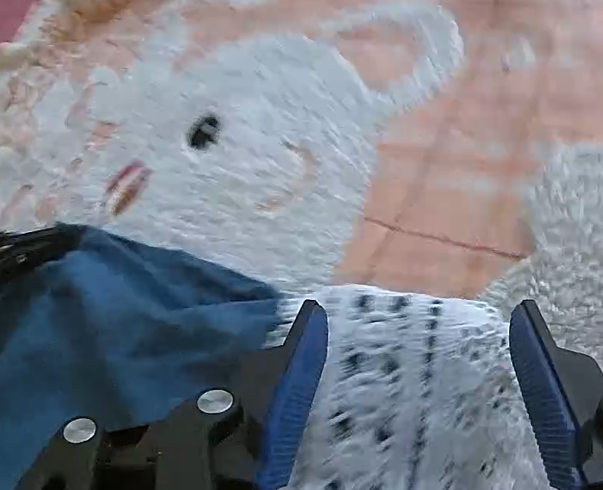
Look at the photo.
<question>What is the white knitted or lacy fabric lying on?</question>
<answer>It is lying on a fuzzy blanket with a cartoon animal design.</answer>
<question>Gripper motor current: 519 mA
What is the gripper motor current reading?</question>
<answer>The gripper motor current is 519 mA.</answer>
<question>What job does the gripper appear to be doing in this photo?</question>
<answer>It seems to be handling pieces of fabric, perhaps to fold or sort them.</answer>
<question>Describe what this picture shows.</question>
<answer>A gripper with blue-lined fingers is over a white patterned fabric and a dark blue cloth, on a peach and white blanket with a cartoon animal face.</answer>
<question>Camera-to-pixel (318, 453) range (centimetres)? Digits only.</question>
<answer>12.1</answer>
